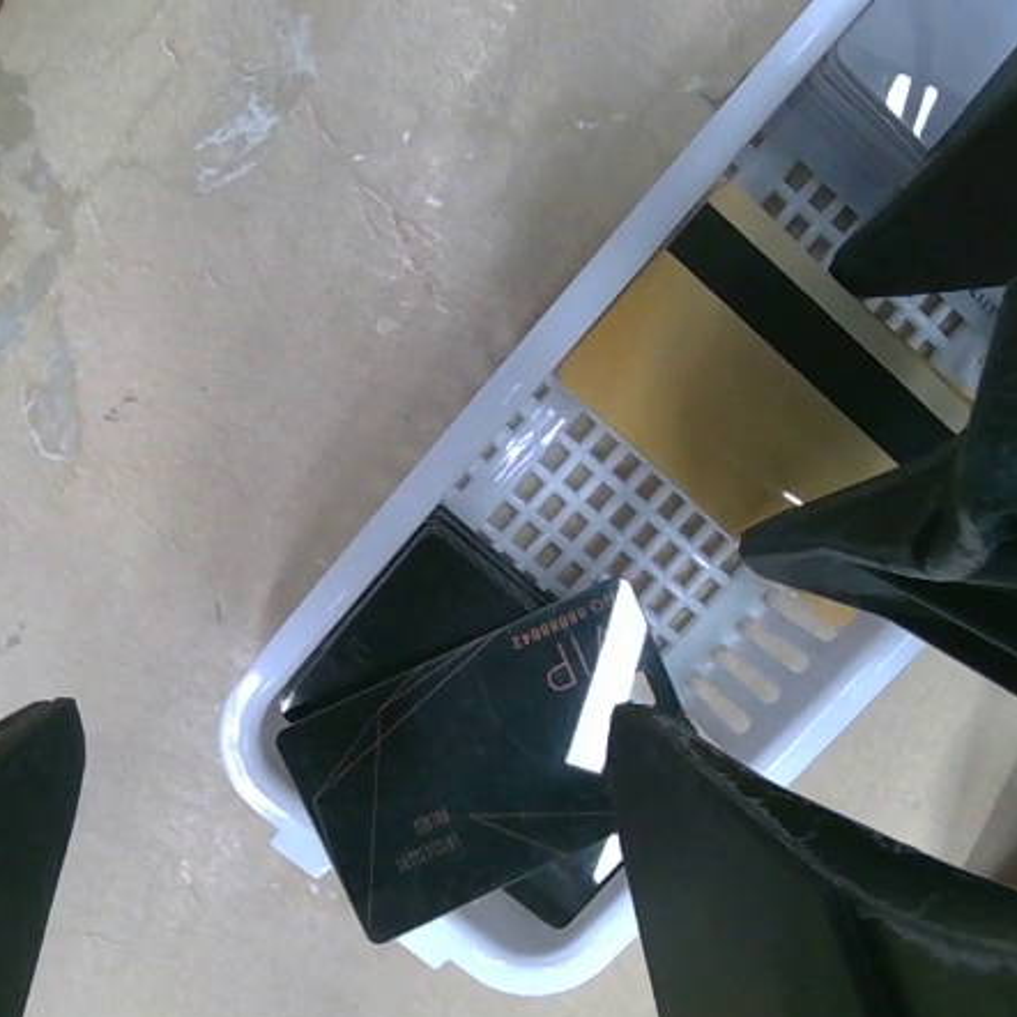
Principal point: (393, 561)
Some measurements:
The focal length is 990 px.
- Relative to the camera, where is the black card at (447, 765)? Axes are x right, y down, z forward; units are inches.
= 0.5, 1.8, 8.6
